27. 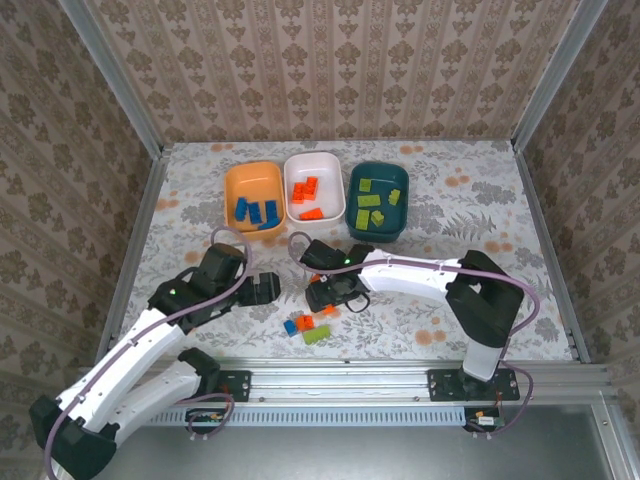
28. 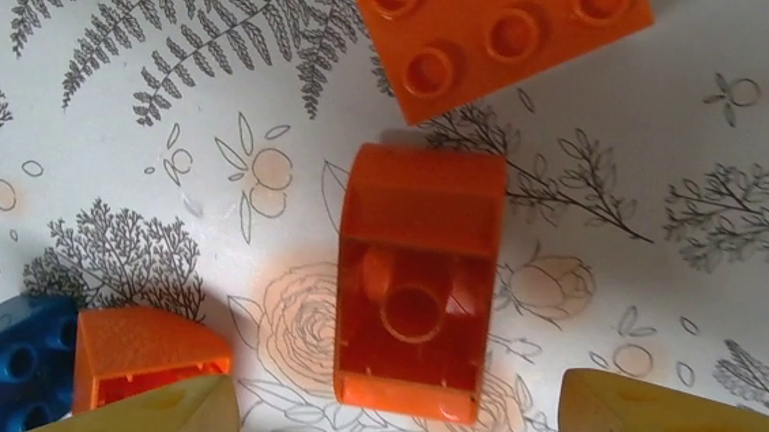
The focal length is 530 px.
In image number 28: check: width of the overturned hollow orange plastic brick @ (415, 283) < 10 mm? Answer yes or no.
No
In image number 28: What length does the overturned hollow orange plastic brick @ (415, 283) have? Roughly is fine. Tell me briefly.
Around 58 mm long.
